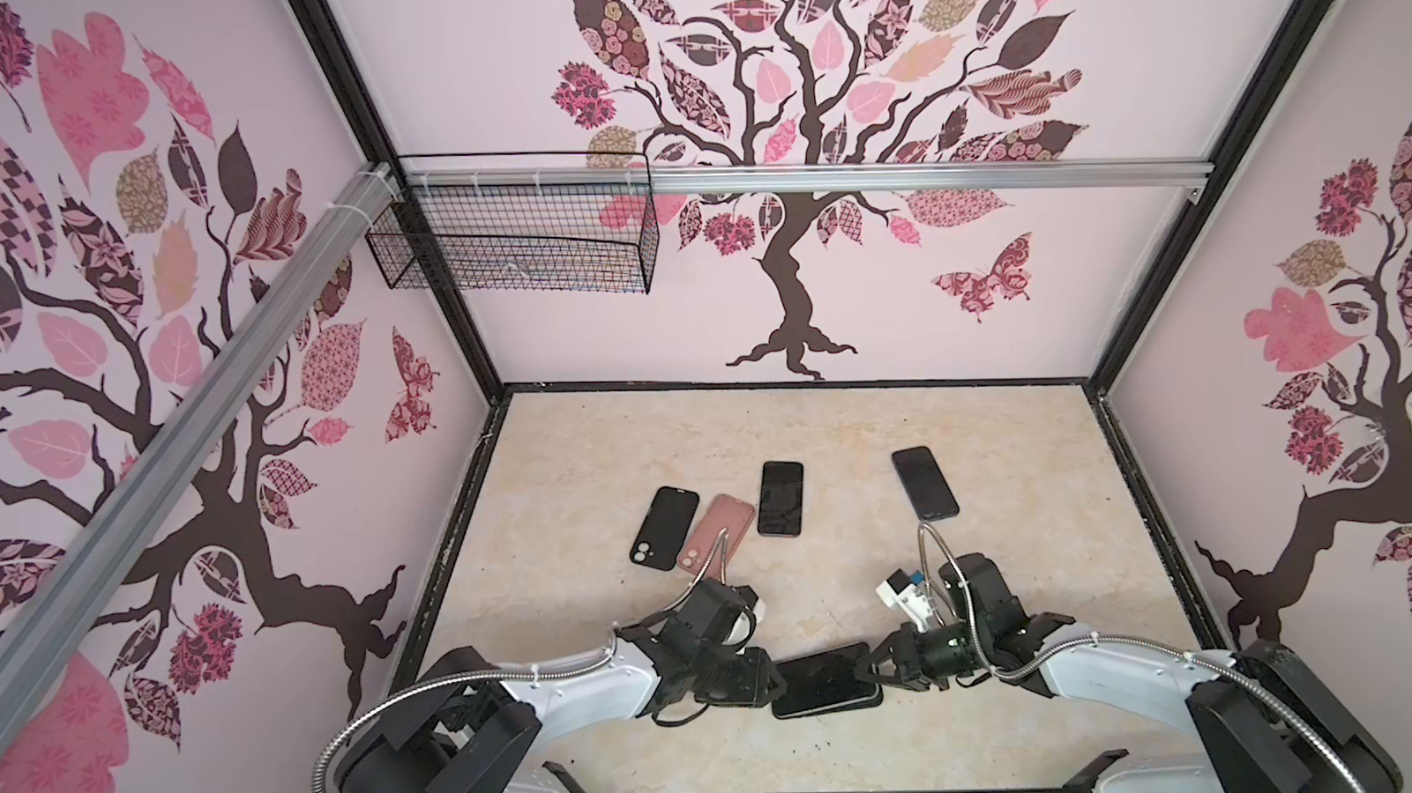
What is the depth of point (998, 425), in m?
1.18
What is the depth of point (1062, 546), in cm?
101.4
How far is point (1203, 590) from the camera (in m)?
1.01
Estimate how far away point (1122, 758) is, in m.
0.67
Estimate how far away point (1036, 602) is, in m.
0.96
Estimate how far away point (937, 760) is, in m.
0.82
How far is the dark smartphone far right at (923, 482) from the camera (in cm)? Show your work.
Real span ≈ 14.5 cm
Opposite edges: (905, 446), (941, 519)
Span in pixels = √((941 − 905)² + (519 − 446)²) = 81 px
Focal length ≈ 640 px
Depth = focal length × real span ÷ span in pixels = 640 × 14.5 ÷ 81 = 114.6 cm
